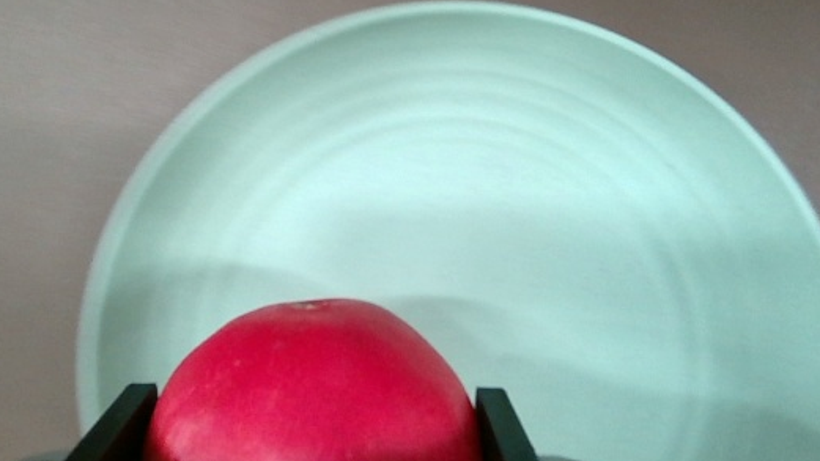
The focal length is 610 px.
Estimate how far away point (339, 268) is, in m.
0.20
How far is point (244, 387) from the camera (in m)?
0.12
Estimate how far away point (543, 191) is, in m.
0.20
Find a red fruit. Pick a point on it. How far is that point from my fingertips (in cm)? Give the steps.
Where the fingertips would meet: pixel (321, 406), depth ≈ 16.4 cm
Red fruit: pixel (313, 435), depth ≈ 11.7 cm
Forward = object depth − fingertip depth = 11.7 − 16.4 = -4.7 cm
Right of the fingertips ≈ 0.2 cm
Down from the fingertips ≈ -1.2 cm
Total distance = √(forward² + right² + down²) = √((-4.7)² + 0.2² + (-1.2)²) = 4.9 cm
